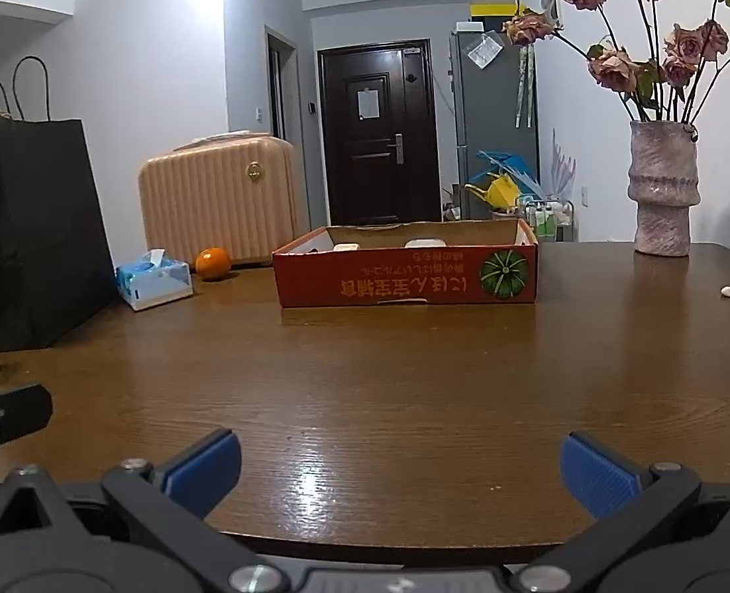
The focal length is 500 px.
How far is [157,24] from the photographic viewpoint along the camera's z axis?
2844 millimetres

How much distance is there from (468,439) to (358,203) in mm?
5062

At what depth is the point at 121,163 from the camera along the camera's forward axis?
10.364 feet

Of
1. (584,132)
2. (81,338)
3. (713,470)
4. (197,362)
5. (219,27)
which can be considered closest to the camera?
(713,470)

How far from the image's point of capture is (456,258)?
0.572 m

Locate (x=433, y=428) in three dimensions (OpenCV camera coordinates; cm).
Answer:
(4.7, 9.1, 33.1)

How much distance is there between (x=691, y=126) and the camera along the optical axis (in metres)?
0.676

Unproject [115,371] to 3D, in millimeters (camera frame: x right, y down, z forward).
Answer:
(-271, 78, 481)

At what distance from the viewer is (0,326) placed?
1.873 feet

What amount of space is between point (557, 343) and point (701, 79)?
2.766ft

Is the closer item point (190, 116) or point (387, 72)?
point (190, 116)

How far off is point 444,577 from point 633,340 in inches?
17.82

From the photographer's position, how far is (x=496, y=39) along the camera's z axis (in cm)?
298.8

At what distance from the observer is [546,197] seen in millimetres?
2679

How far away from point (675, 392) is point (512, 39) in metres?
0.587

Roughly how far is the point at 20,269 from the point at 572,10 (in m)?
2.307

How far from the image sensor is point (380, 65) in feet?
15.699

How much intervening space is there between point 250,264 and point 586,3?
0.756 metres

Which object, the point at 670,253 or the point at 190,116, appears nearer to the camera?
the point at 670,253

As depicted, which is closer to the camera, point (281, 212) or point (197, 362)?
point (197, 362)

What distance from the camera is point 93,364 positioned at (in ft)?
1.672

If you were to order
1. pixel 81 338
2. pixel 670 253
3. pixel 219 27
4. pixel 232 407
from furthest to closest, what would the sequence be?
pixel 219 27
pixel 670 253
pixel 81 338
pixel 232 407

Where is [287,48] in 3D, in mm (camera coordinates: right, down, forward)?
(-753, -2301, 4131)
